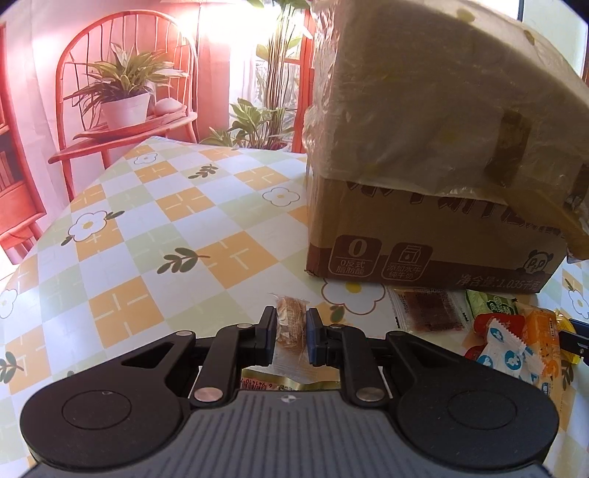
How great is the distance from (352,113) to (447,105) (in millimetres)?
58

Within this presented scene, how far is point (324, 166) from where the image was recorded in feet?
0.540

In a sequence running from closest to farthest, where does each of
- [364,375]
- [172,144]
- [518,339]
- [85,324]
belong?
[364,375] → [518,339] → [85,324] → [172,144]

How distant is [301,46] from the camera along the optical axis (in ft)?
2.618

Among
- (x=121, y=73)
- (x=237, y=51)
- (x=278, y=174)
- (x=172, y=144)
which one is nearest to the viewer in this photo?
(x=278, y=174)

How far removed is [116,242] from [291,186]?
8.69 inches

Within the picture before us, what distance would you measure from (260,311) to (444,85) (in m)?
0.199

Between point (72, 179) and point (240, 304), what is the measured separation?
0.728 meters

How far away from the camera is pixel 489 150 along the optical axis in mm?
134

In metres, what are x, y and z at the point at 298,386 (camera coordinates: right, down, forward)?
(0.005, 0.088, 0.161)

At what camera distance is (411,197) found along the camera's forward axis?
0.170m

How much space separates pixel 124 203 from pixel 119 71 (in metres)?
0.505

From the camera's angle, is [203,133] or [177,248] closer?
[177,248]

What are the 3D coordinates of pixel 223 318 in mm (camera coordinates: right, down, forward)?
(-50, 53, 199)

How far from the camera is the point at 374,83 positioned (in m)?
0.124

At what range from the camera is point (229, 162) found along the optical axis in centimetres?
39.0

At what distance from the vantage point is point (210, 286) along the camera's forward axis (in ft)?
0.721

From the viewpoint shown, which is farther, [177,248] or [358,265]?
[177,248]

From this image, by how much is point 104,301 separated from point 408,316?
255 mm

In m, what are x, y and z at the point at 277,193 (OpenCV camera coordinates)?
(-0.016, -0.068, 0.333)

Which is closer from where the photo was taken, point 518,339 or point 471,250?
point 518,339

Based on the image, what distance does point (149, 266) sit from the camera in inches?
9.00

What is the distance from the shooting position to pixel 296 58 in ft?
2.688
